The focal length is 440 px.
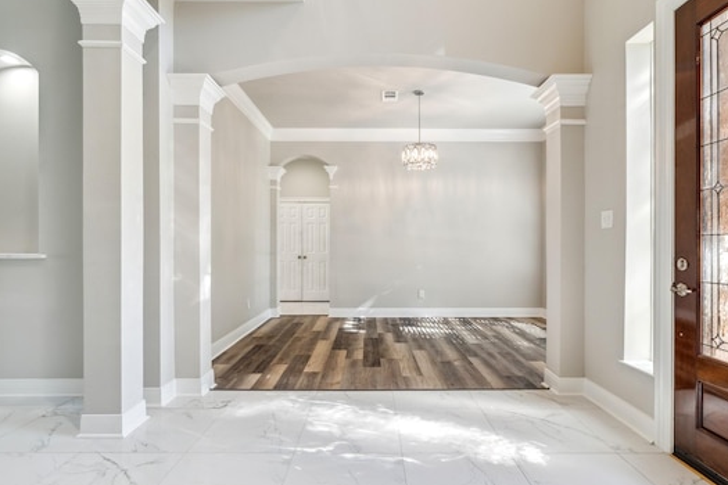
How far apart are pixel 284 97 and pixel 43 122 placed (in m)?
2.79

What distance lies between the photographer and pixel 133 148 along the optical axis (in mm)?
2774

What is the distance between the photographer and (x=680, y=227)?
2.34 meters

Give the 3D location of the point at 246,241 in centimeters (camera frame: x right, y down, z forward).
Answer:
(-153, -1, 575)

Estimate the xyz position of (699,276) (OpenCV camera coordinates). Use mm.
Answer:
(1701, 173, 2212)

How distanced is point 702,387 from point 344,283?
5289 mm

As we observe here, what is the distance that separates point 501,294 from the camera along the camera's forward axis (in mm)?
7080

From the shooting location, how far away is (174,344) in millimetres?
3354

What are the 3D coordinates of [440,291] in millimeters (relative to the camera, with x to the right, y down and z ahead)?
(1227, 793, 7068)

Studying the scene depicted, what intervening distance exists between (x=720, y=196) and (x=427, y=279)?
5081 mm

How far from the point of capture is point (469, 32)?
3.39m

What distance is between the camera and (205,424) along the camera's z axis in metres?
2.81

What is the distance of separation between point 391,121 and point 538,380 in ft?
13.8

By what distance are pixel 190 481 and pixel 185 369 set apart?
4.45 feet

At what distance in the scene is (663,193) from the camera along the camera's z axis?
2.44 meters

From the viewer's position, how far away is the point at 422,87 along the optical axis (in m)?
5.09

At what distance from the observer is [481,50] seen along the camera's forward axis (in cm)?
339

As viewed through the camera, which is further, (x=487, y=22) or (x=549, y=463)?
(x=487, y=22)

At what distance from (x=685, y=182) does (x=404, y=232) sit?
16.0 feet

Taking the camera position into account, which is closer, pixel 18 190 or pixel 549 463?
pixel 549 463

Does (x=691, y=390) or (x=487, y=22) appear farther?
(x=487, y=22)

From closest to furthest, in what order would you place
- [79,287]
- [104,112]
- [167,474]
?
[167,474]
[104,112]
[79,287]

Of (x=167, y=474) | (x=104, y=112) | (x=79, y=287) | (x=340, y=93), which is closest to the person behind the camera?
(x=167, y=474)
